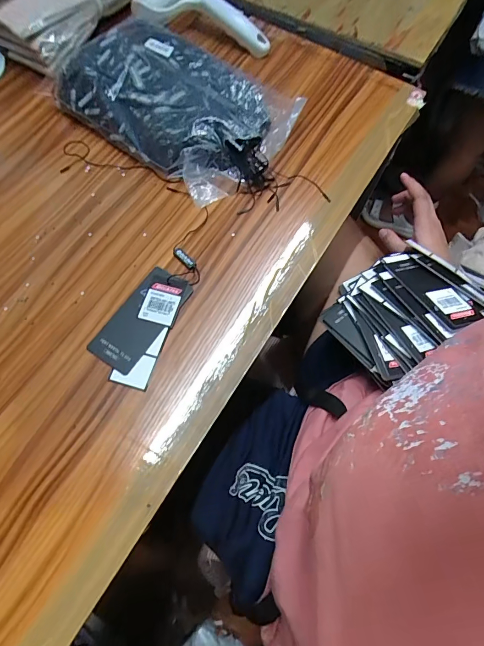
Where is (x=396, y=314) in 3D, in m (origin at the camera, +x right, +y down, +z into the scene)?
(0.164, -0.009, 0.382)

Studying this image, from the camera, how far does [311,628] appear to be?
250 mm

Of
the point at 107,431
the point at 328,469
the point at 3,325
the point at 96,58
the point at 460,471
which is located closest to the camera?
the point at 460,471

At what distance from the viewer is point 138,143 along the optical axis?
41.5 cm

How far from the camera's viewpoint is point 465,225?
1630 mm

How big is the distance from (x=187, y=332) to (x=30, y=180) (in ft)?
0.87

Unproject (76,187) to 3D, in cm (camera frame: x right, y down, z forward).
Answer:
(-19.0, -15.5, 41.2)

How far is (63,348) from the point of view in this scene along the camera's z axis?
13.39 inches

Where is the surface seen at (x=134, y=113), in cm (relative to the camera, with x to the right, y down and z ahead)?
(-12.5, -24.3, 41.7)

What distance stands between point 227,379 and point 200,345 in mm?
43

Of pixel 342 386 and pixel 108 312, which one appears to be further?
pixel 342 386

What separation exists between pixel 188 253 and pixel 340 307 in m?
0.18

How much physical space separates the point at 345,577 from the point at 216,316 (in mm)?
243

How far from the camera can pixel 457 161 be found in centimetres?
115.8

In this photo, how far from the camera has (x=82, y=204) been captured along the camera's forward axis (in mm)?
404

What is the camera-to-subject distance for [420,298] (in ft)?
1.25

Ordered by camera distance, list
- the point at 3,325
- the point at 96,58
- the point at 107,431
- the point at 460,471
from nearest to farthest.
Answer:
the point at 460,471 → the point at 107,431 → the point at 3,325 → the point at 96,58

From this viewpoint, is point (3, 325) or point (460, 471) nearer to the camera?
point (460, 471)

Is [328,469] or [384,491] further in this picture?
[328,469]

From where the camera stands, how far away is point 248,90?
42.9 centimetres

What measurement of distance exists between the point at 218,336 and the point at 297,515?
6.90 inches

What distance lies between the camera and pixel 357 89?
1.606 feet

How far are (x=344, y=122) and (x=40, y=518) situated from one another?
21.38 inches
